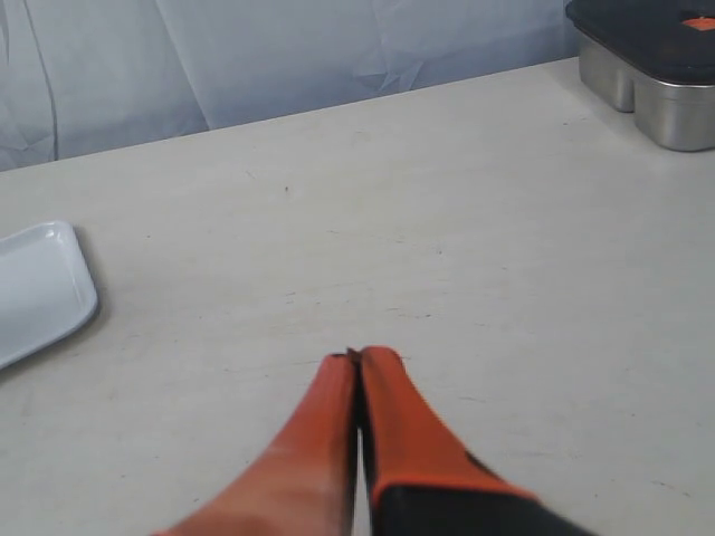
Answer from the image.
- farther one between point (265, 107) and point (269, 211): point (265, 107)
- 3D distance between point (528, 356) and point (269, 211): 10.6 inches
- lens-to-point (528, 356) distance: 12.5 inches
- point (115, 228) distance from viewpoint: 20.8 inches
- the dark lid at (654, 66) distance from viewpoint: 17.2 inches
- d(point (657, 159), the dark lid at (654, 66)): 2.9 inches
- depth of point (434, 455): 3.0 inches
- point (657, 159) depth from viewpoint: 17.8 inches
